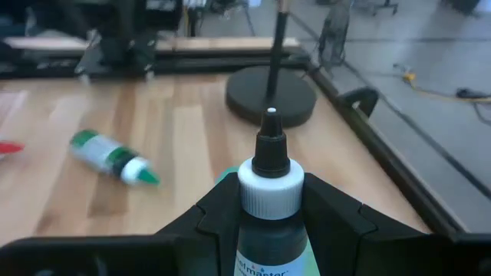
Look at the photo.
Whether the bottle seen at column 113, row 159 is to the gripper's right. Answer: nope
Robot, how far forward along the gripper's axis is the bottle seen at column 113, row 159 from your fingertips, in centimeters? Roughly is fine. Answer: about 15 cm
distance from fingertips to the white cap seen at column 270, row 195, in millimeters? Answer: about 19 mm
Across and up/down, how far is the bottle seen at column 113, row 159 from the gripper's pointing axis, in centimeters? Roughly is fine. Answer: left 16 cm / down 6 cm
